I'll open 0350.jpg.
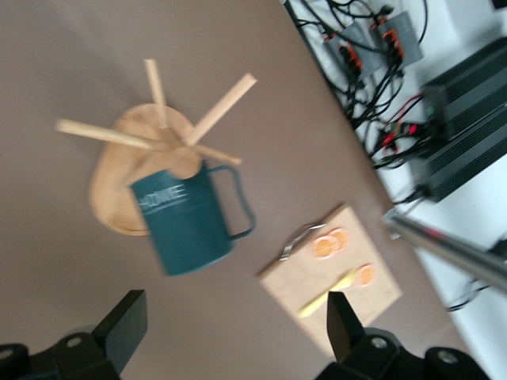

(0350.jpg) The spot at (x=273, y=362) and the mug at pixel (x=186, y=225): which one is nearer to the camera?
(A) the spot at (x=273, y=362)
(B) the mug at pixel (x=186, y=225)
(B) the mug at pixel (x=186, y=225)
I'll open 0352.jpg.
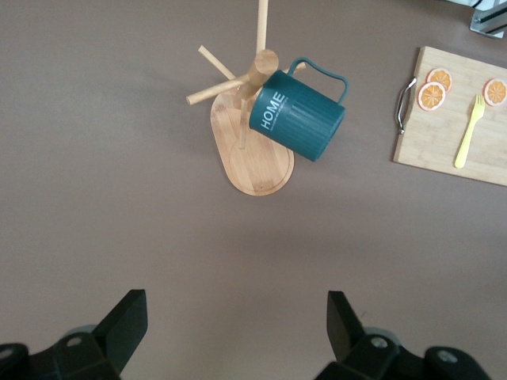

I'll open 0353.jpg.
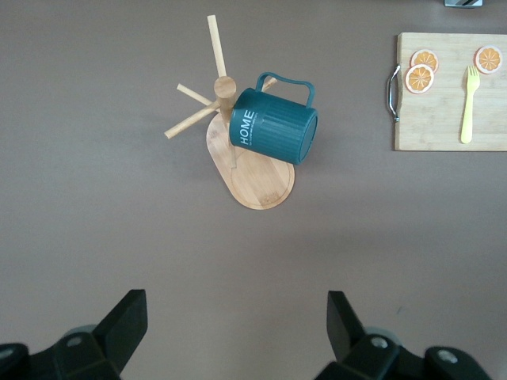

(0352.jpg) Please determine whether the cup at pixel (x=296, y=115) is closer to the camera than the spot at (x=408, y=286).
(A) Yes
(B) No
(A) Yes
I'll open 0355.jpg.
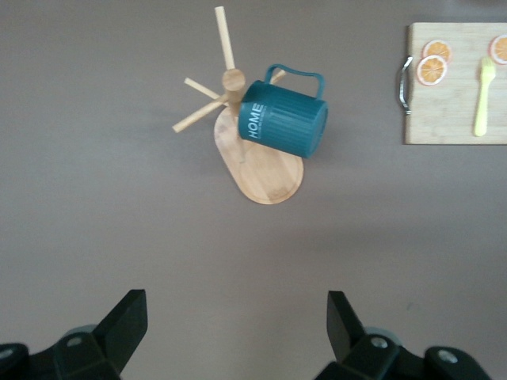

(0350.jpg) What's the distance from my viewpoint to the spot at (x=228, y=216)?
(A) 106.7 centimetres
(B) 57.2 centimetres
(B) 57.2 centimetres
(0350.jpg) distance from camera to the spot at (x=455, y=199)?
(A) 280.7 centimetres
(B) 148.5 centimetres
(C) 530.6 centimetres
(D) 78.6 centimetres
(D) 78.6 centimetres
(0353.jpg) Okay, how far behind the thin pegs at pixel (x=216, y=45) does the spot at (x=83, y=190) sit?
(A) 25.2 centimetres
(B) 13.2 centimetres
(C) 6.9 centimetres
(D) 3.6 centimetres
(A) 25.2 centimetres
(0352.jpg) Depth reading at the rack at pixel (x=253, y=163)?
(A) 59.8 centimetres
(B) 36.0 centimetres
(A) 59.8 centimetres
